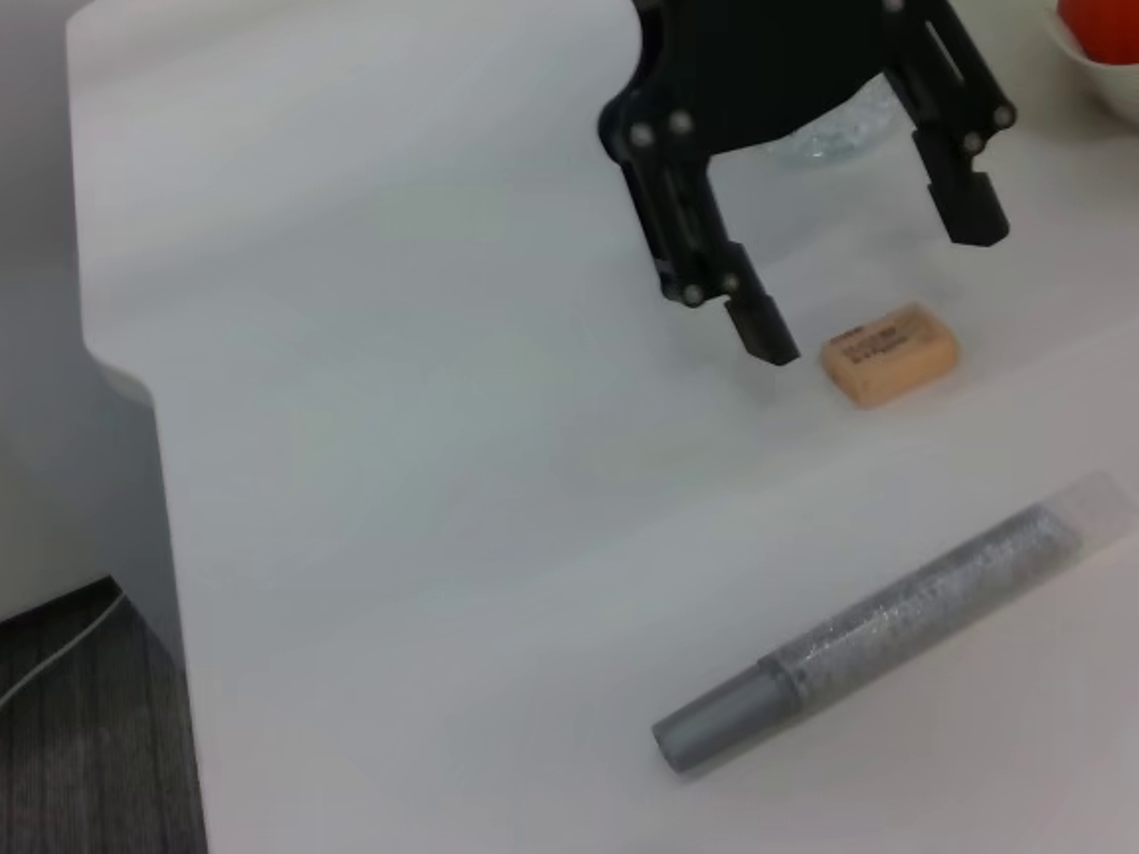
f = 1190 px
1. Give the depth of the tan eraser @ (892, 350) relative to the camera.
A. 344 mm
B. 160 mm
A
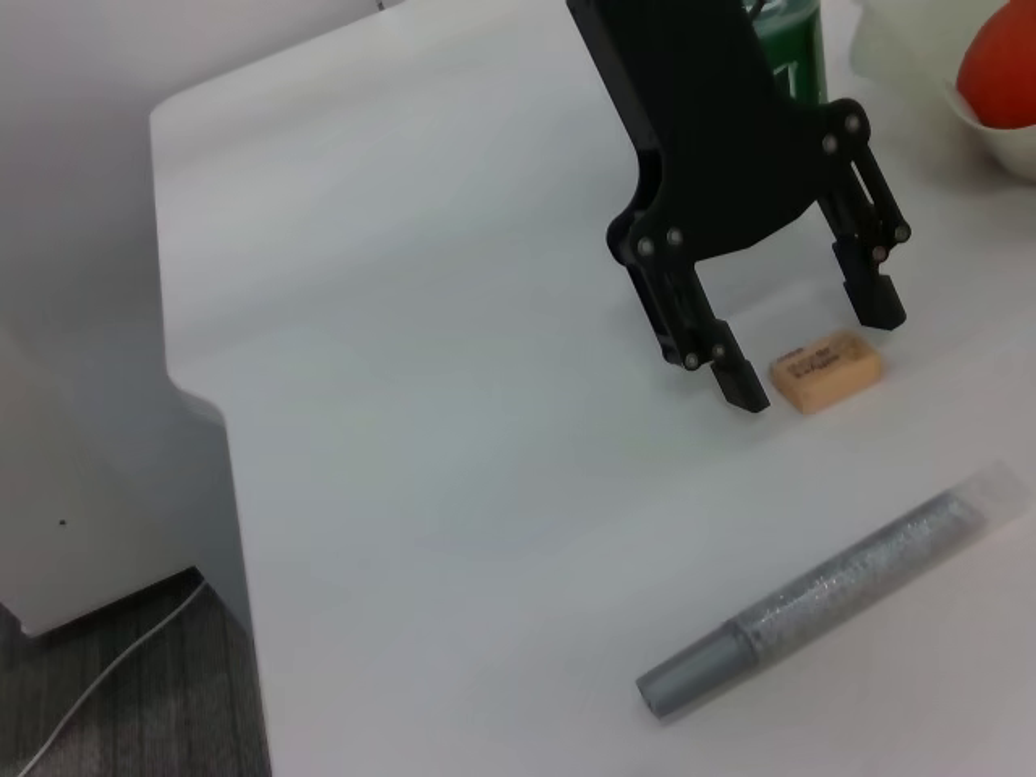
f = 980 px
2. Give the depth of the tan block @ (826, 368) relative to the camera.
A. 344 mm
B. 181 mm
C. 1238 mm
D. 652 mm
A
